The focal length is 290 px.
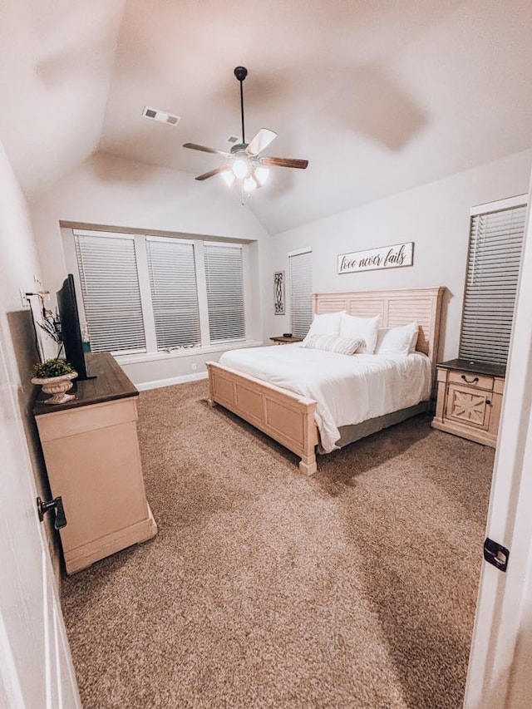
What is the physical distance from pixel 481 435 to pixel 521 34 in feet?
9.87

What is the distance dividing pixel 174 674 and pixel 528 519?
1.39 meters

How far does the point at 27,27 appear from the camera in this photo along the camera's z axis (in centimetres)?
138

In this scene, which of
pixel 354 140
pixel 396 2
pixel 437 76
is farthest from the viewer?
pixel 354 140

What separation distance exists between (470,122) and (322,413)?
2860mm

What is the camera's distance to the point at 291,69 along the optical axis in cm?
241

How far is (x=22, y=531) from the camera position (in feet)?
1.75

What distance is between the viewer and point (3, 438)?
0.51m

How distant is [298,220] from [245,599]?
4.93m

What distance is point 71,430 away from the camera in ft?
4.89

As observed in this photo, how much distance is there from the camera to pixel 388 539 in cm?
173

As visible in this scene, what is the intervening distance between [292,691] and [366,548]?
77 cm

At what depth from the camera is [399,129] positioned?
9.35 ft

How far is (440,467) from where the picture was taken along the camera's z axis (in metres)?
2.43

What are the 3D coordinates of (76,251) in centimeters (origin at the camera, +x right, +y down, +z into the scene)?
(-264, -144, 408)

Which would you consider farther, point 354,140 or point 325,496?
point 354,140

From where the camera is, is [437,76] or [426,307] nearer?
[437,76]

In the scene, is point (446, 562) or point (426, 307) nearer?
point (446, 562)

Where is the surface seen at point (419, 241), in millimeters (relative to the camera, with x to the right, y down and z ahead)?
(1846, -1361, 3516)

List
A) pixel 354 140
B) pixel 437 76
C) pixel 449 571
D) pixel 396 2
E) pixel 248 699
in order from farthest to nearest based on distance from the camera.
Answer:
1. pixel 354 140
2. pixel 437 76
3. pixel 396 2
4. pixel 449 571
5. pixel 248 699

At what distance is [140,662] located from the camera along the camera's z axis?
1184 millimetres

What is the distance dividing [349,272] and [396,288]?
823mm

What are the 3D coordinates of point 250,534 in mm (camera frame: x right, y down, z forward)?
(-95, 1113, 1802)
